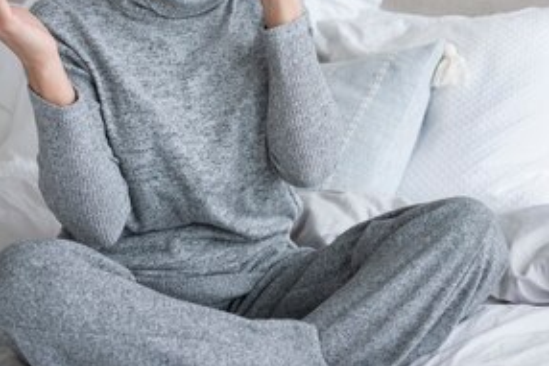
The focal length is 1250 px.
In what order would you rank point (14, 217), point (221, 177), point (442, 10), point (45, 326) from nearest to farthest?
1. point (45, 326)
2. point (221, 177)
3. point (14, 217)
4. point (442, 10)

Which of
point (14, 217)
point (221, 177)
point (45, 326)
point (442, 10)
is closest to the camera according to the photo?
point (45, 326)

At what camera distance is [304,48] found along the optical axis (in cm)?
159

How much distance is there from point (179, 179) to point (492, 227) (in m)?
0.40

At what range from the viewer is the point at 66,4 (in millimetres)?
1592

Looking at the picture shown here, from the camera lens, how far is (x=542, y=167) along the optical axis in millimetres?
2122

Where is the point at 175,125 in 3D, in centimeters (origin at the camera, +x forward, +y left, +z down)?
(157, 12, -7)

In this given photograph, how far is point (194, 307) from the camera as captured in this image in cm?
138

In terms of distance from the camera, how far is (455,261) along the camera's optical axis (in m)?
1.49

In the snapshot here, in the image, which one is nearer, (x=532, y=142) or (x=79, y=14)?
(x=79, y=14)

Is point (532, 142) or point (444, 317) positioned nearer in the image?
point (444, 317)

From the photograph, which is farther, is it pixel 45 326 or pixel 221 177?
pixel 221 177

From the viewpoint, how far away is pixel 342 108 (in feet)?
6.73

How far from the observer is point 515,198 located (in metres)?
2.04

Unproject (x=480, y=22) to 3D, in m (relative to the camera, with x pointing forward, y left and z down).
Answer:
(2.23, -0.37, -0.29)

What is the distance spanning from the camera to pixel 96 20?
5.22 feet

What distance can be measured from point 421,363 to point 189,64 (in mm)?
480

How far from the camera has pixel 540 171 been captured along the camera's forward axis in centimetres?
211

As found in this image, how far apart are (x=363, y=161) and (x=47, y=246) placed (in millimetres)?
738

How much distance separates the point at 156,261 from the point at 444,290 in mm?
363

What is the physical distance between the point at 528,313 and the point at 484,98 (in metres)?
0.59

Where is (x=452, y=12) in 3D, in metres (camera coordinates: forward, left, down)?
(2.46, -0.35, -0.34)

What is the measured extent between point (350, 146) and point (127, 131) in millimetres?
551
